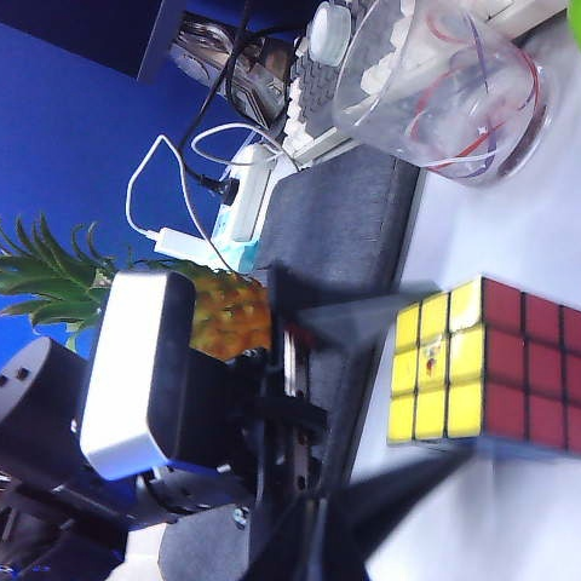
Q1. The cube seen at <496, 368> doesn't move. Which way, right or left, does the pineapple need to travel in the image to reach it?
A1. right

Q2. So to get the cube seen at <496, 368> to the pineapple, are we moving it closer to the camera or farther from the camera?
A2. farther

